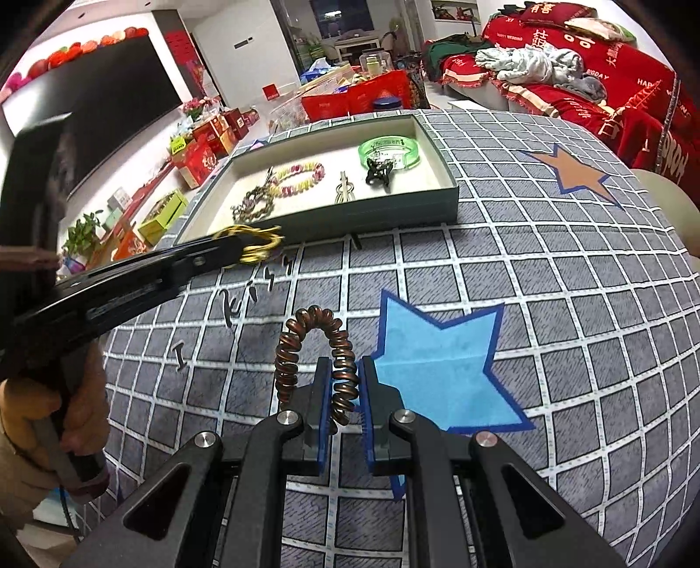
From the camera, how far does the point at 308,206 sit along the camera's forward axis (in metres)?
0.274

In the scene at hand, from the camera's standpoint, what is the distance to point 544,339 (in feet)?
0.462

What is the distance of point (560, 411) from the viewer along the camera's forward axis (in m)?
0.112

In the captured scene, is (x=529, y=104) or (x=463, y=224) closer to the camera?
(x=463, y=224)

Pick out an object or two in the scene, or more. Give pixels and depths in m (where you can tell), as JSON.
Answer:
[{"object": "grey checked cloth", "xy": [569, 306], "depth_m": 0.146}, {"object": "brown spiral hair tie", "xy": [312, 350]}]

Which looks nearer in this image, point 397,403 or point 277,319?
point 397,403

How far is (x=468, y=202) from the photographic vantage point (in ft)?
0.745

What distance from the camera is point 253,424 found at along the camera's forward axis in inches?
6.27

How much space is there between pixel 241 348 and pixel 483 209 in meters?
0.243

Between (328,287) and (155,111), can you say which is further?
(155,111)

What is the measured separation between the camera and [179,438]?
16.2 cm

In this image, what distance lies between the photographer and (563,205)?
0.198 metres

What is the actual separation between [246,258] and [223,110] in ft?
10.778

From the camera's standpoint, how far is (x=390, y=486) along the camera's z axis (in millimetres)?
121

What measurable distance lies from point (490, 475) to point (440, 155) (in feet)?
0.870

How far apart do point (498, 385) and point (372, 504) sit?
0.100 meters

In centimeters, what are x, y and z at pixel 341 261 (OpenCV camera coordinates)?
(-0.1, -3.1, 22.1)

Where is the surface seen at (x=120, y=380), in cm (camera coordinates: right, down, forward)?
(-24.5, 9.0, 21.1)
